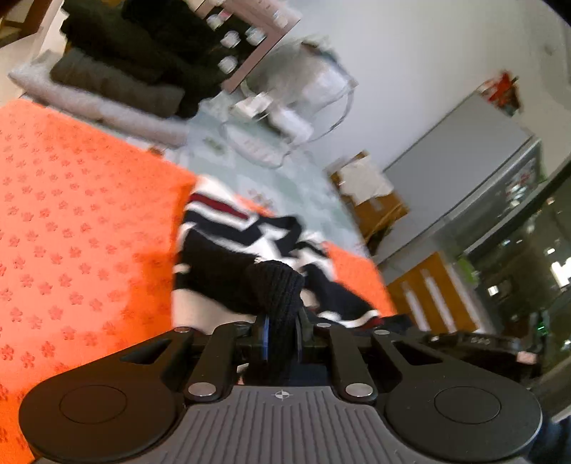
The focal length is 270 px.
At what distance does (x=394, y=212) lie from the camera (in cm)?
109.7

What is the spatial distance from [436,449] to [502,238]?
6.753 feet

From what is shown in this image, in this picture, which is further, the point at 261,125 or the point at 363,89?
the point at 363,89

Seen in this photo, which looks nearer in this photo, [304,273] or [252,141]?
[304,273]

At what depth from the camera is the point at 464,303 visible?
94.0 centimetres

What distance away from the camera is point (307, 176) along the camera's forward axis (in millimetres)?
729

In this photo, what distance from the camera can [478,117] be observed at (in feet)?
3.52

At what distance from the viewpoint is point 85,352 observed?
0.463ft

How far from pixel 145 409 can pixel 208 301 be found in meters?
0.18

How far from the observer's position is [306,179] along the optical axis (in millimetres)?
710

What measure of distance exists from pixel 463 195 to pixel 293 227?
1.14m

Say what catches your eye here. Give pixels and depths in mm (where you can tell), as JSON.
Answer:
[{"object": "striped knit sweater", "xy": [228, 246]}, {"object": "wooden chair", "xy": [372, 203], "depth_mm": 1209}, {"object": "orange mat", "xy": [78, 221], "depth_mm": 193}]

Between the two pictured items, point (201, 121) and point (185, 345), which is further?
point (201, 121)

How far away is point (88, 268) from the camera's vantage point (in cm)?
18.0

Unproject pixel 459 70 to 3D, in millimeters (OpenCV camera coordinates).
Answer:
(984, -991, 985)

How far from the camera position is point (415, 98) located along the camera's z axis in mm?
1127

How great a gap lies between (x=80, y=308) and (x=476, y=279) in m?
1.97

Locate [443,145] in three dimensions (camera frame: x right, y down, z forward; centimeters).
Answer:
(90.2, -58.2, 122.4)
